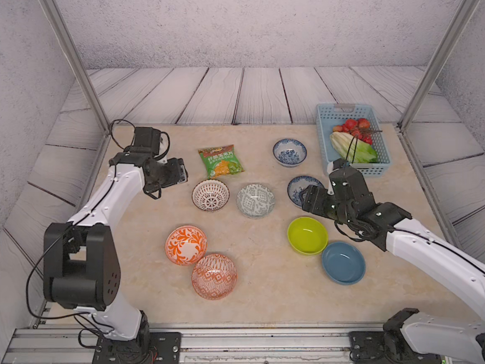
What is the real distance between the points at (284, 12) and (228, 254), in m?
0.73
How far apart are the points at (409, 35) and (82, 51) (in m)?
1.05
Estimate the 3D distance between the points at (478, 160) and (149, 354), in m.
1.01
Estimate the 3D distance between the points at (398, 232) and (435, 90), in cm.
75.7
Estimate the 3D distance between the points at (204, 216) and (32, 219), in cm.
46.3
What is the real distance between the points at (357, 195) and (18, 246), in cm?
80.9
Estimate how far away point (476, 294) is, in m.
0.44
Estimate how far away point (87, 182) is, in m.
1.12
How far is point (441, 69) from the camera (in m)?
1.05
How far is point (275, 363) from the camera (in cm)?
73.1
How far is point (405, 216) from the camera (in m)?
0.58
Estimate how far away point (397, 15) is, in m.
0.94
